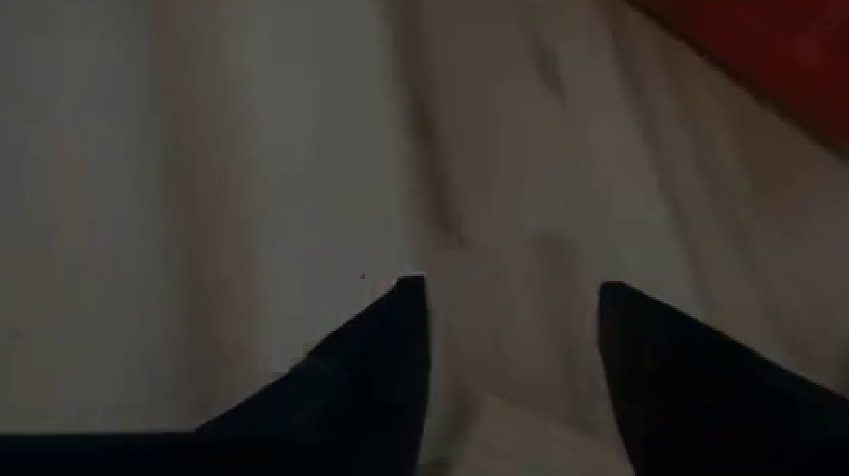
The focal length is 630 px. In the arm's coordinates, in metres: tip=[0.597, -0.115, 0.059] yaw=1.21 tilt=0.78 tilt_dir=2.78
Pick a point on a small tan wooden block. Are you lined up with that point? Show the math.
Small tan wooden block: at (527, 438)
Going straight down, the gripper lands at: (501, 362)
Gap right in the image ~ 0.007 m
Gap up in the image ~ -0.019 m
Image right, in the arm's axes = (cos(yaw), sin(yaw)) = (cos(1.21), sin(1.21)) = (0.353, 0.936)
Image up, in the arm's axes = (-sin(yaw), cos(yaw)) = (-0.936, 0.353)
Move = gap right * image right + gap up * image up = 0.007 * (0.353, 0.936) + (-0.019) * (-0.936, 0.353) = (0.020, 0.000) m
New position = tip + move = (0.597, -0.115) + (0.020, 0.000) = (0.617, -0.115) m
Length of the move = sqrt(0.020**2 + 0.000**2) = 0.02000 m
Lined up (within 0.02 m)? 0.02000 >= 0.02, so no
